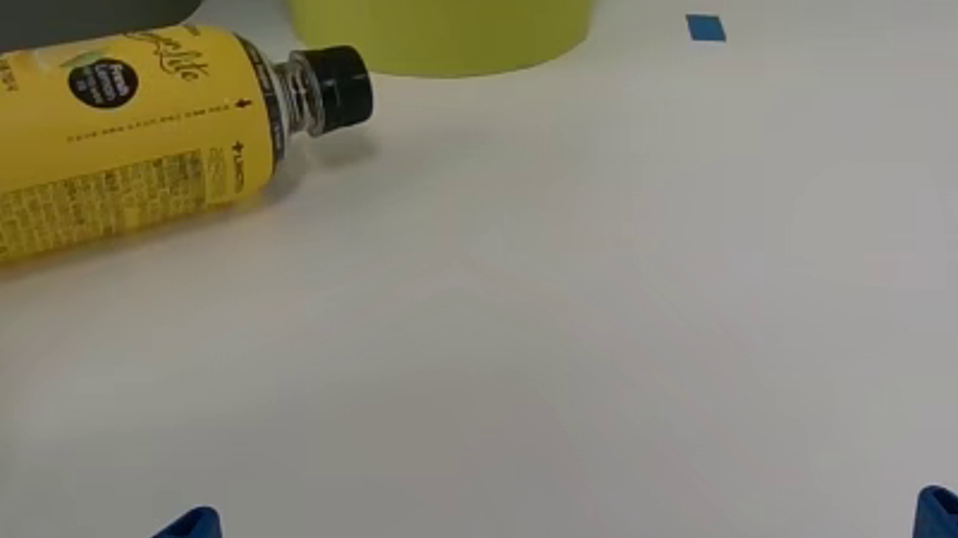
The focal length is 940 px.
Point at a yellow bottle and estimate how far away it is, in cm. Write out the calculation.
Position in the image: (130, 132)
Edges: (161, 30), (192, 211)
Apparent size = √((192 - 161)² + (211 - 30)²) = 184 px
Actual size ≈ 6.1 cm
Distance from the camera = focal length × actual size / apparent size = 940 × 6.1 / 184 = 31.2 cm
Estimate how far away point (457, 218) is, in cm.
34.2
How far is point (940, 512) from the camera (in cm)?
14.0
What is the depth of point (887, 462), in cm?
25.2
